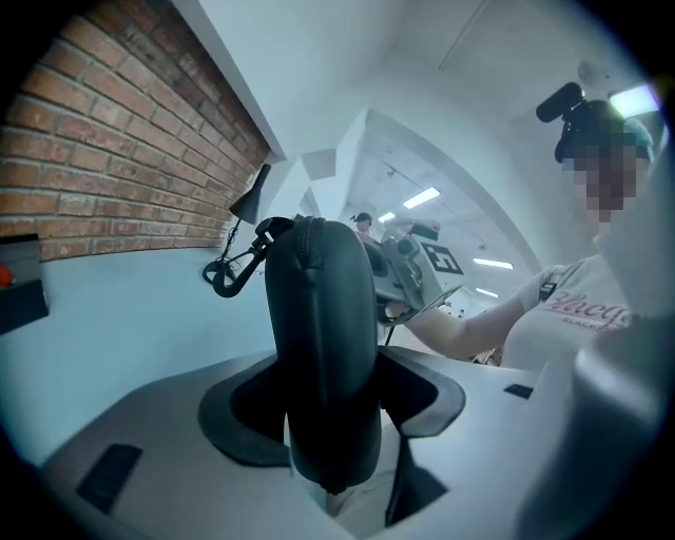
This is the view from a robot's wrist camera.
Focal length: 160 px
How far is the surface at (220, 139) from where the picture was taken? 465 millimetres
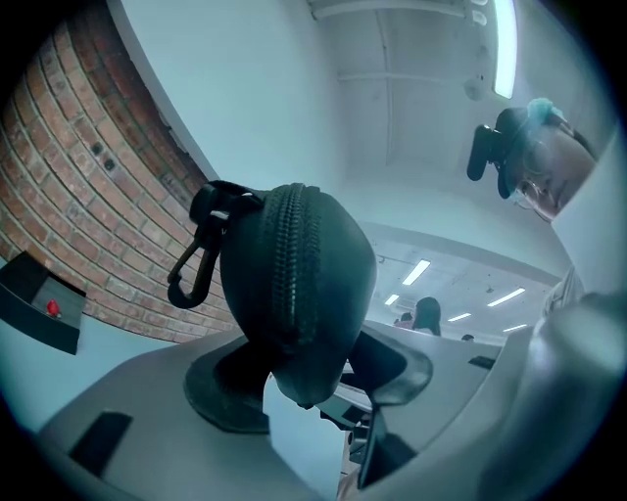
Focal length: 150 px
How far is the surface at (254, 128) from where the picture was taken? 509 millimetres
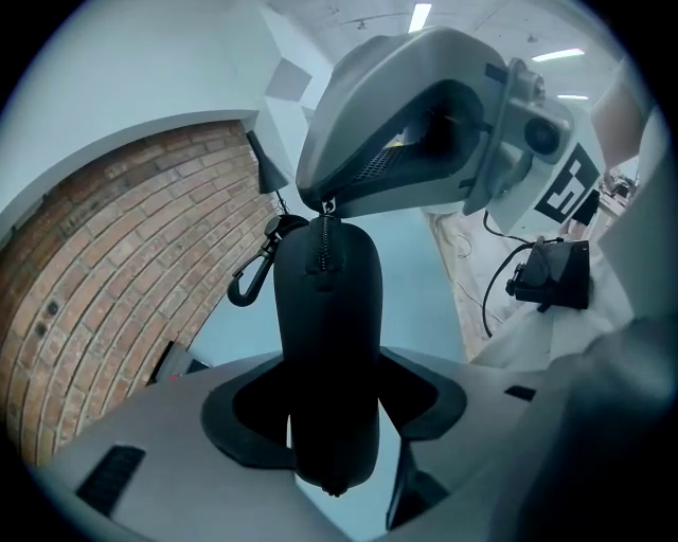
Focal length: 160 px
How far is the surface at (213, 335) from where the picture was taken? 452 millimetres
